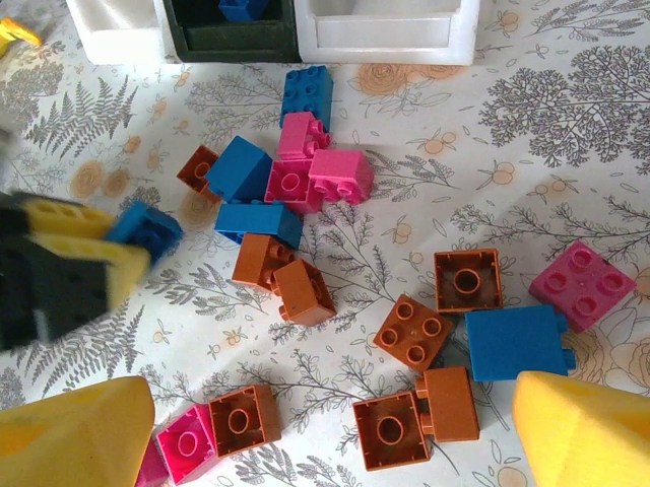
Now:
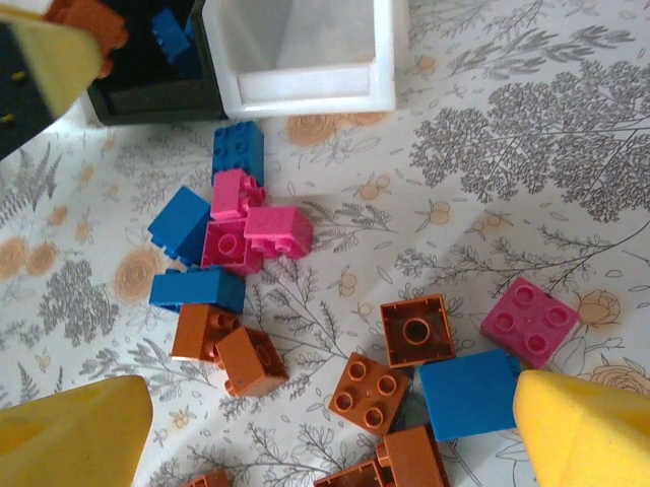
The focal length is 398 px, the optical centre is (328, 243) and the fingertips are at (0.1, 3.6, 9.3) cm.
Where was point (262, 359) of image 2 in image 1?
[315, 291]
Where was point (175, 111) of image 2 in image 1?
[249, 50]
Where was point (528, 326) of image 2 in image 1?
[580, 288]
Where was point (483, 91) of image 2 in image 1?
[568, 53]
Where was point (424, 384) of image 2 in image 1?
[468, 330]
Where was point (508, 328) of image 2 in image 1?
[559, 287]
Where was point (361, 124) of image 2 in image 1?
[432, 78]
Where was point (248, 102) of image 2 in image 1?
[323, 46]
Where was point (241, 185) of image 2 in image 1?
[308, 128]
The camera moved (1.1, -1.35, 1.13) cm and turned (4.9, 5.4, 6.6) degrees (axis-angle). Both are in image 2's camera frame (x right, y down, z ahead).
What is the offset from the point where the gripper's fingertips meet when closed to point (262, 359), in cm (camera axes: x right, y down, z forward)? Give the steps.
Same point in image 1: (315, 291)
Lens distortion: small
With the camera's turn undone = (315, 291) rotated by (-4.9, -5.4, -6.6) degrees = (285, 330)
Disparity in y = 330 - 359 = -29 px
Pixels from centre = 330 - 243 = 87 px
Depth = (focal length · move down - pixels from centre · move ahead) / disparity = (398 · (-1.35) - 87 · 1.13) / (-29) = (-537.3 - 98.31) / (-29) = -635.61 / (-29) = 21.9 cm
Right of the camera = (x - centre x) · depth / focal length = (262 - 328) · 21.9 / 398 = -3.6 cm
Down from the camera = (y - centre y) · depth / focal length = (359 - 243) · 21.9 / 398 = 6.4 cm
From the fingertips = (right, down, depth) - fingertips = (-3.6, 6.4, 21.9) - (0.1, 3.6, 9.3) = (-3.7, 2.8, 12.6) cm
Would closing now pinch that exact spot? no
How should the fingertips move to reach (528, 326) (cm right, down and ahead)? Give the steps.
Same point in image 1: (580, 288)
Lens distortion: small
With the camera's turn undone = (580, 288) rotated by (-4.9, -5.4, -6.6) degrees = (538, 293)
Disparity in y = 293 - 326 = -33 px
Pixels from centre = 293 - 243 = 50 px
Depth = (focal length · move down - pixels from centre · move ahead) / disparity = (398 · (-1.35) - 50 · 1.13) / (-33) = (-537.3 - 56.5) / (-33) = -593.8 / (-33) = 18.0 cm
Right of the camera ≈ 9.2 cm
Down from the camera ≈ 3.8 cm
From the fingertips = (right, down, depth) - fingertips = (9.2, 3.8, 18.0) - (0.1, 3.6, 9.3) = (9.1, 0.2, 8.7) cm
Would closing now pinch that exact spot? no
